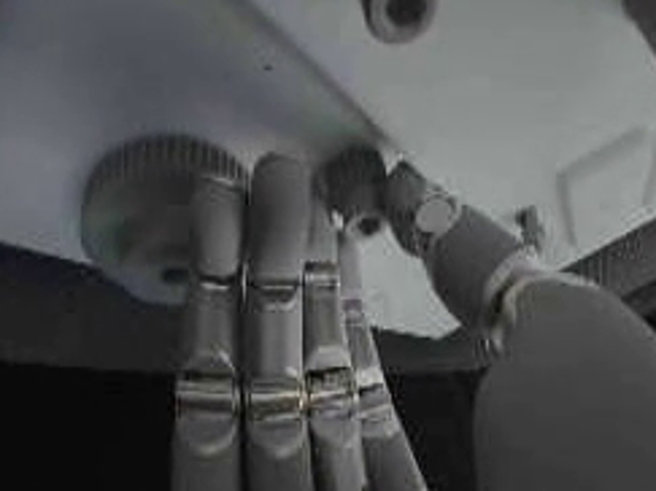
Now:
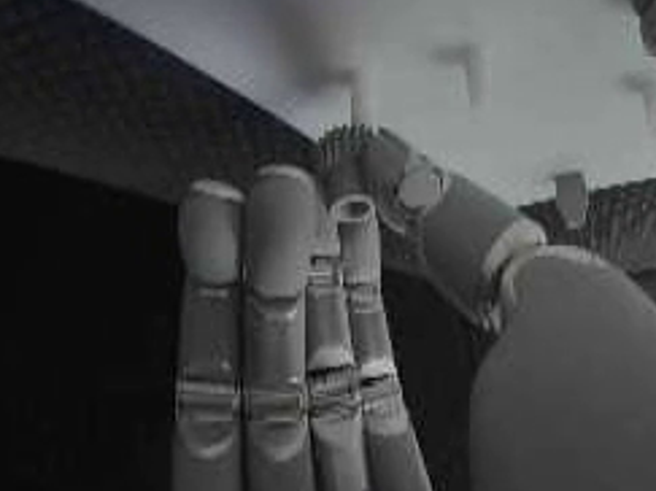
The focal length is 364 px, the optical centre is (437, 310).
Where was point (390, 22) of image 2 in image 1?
[396, 271]
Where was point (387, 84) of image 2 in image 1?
[395, 291]
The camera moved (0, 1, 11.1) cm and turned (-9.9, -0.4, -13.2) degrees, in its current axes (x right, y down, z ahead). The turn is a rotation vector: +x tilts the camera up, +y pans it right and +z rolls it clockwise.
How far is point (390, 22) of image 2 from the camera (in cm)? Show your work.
In image 1: (396, 271)
Lens distortion: too large to triangulate
Estimated depth ~ 9.6 cm
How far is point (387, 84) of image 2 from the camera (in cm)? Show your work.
In image 1: (395, 291)
Lens distortion: too large to triangulate
Estimated depth ~ 12.3 cm
